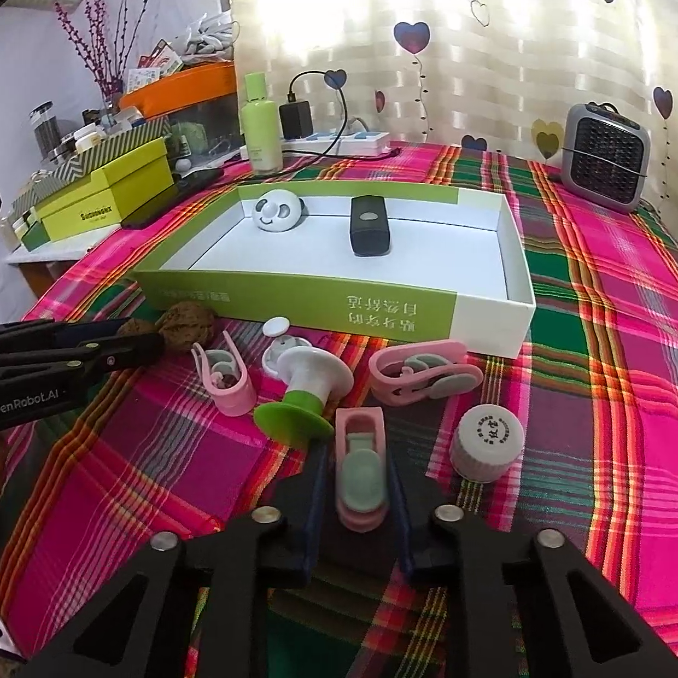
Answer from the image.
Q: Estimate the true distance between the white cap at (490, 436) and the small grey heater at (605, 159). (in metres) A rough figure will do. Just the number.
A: 0.41
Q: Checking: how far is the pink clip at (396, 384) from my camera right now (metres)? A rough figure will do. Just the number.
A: 0.14
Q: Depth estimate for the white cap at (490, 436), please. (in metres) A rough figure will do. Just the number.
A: 0.11
